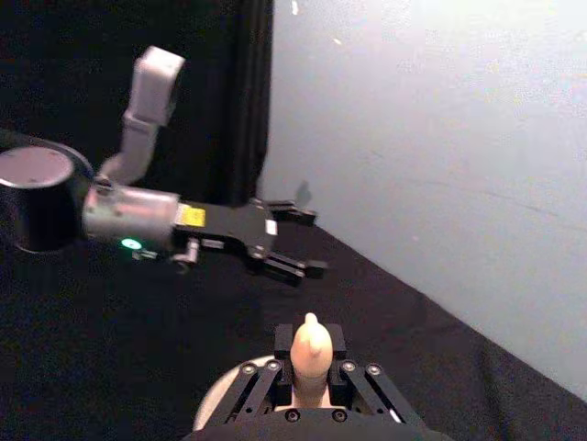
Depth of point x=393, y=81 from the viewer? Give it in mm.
581
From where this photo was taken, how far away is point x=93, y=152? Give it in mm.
845
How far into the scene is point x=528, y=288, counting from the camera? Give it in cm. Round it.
42
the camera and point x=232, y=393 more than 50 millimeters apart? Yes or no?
Yes
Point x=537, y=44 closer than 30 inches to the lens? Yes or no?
Yes
